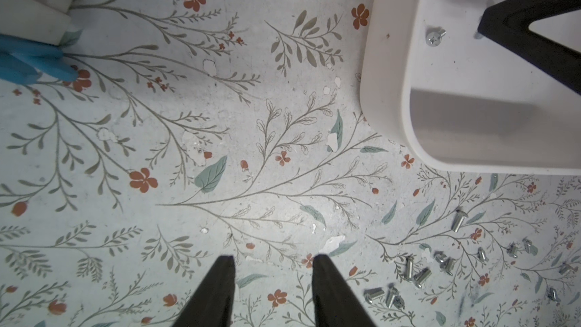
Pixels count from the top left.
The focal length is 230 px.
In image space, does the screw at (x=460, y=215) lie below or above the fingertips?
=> The screw at (x=460, y=215) appears above the fingertips in the camera image.
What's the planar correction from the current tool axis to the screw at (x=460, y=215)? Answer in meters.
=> The alignment correction needed for the screw at (x=460, y=215) in the gripper's own frame is 0.20 meters to the right and 0.09 meters down.
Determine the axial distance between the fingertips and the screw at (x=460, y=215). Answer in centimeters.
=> For the fingertips to be even with the screw at (x=460, y=215), the arm must advance 12 centimeters.
